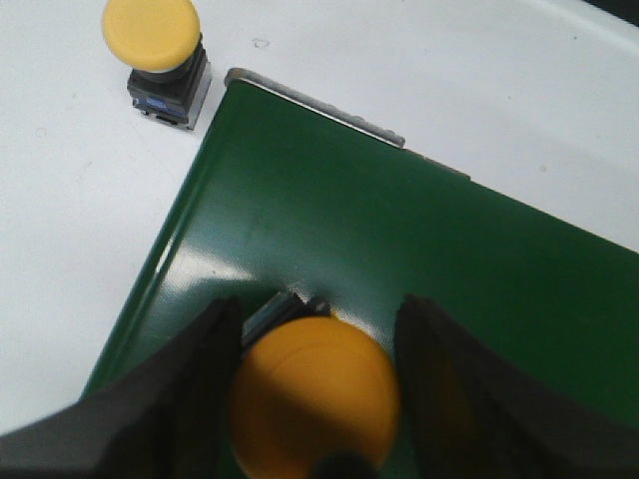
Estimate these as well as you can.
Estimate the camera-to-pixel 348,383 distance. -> approx. 10.4 centimetres
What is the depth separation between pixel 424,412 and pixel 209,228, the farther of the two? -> approx. 9.2 centimetres
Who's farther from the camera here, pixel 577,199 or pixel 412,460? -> pixel 577,199
